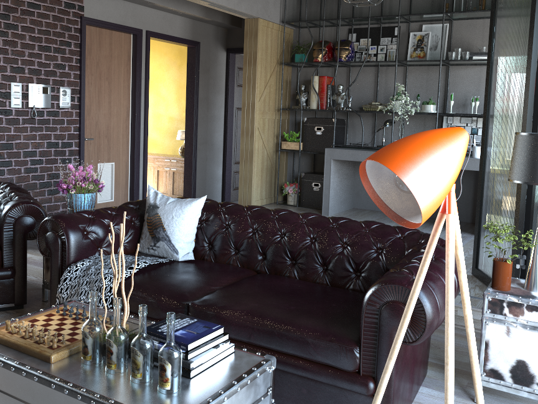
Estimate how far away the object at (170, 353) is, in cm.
200.2
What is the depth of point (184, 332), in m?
2.281
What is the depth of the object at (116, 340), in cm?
213.7
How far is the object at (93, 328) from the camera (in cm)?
220.5
